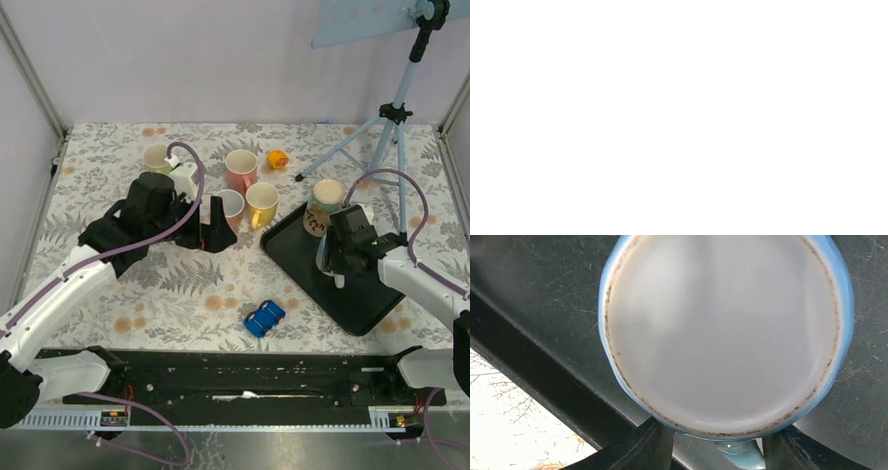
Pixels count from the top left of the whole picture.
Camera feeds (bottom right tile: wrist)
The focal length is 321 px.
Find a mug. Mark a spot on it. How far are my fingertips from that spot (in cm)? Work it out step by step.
Where the fingertips would meet: pixel (716, 415), depth ≈ 14.9 cm
Mug: pixel (719, 314), depth ≈ 9.3 cm
Ahead = object depth - fingertip depth = 9.3 - 14.9 = -5.6 cm
Right of the fingertips ≈ 0.1 cm
Down from the fingertips ≈ -3.6 cm
Distance = √(ahead² + right² + down²) = √((-5.6)² + 0.1² + (-3.6)²) = 6.7 cm
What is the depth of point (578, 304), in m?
0.19
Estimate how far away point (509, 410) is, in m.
0.22
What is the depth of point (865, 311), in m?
0.17
